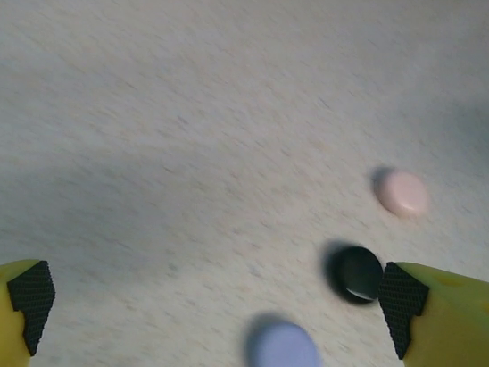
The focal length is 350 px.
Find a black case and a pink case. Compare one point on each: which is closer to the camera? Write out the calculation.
Black case: pixel (356, 272), depth: about 27.7 cm
Pink case: pixel (401, 192), depth: about 33.1 cm
Compare the depths: 27.7 < 33.1
Closer to the camera: black case
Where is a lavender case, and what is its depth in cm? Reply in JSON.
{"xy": [284, 345], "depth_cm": 23.9}
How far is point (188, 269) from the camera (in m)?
0.267
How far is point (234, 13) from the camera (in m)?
0.453
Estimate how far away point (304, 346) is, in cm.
24.2
